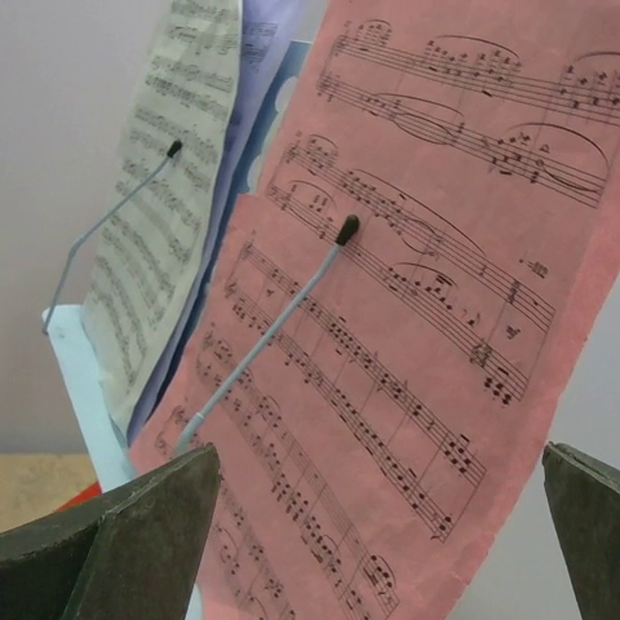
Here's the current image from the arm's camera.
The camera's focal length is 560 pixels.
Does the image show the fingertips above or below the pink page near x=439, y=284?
below
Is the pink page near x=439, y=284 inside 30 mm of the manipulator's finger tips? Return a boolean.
false
